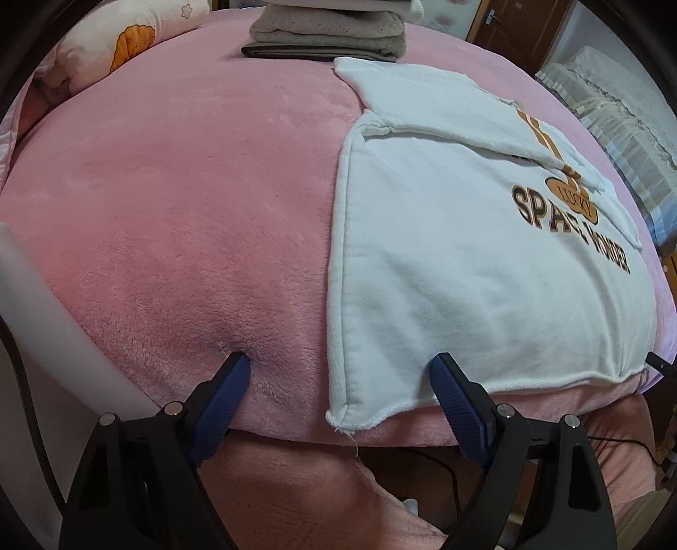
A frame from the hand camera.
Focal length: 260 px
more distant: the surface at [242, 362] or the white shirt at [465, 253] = the white shirt at [465, 253]
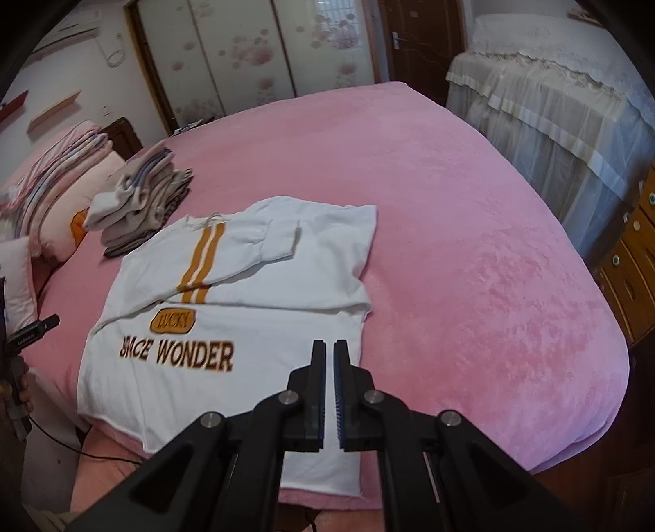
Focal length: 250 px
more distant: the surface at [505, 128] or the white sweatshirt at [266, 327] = the surface at [505, 128]
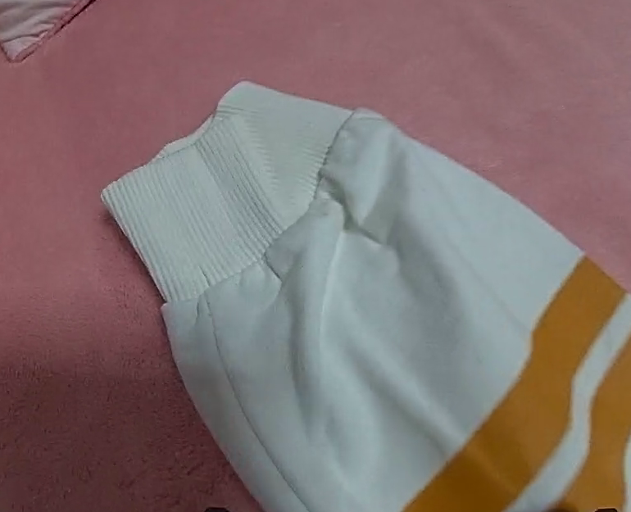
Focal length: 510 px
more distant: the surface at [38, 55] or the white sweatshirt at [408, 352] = the surface at [38, 55]
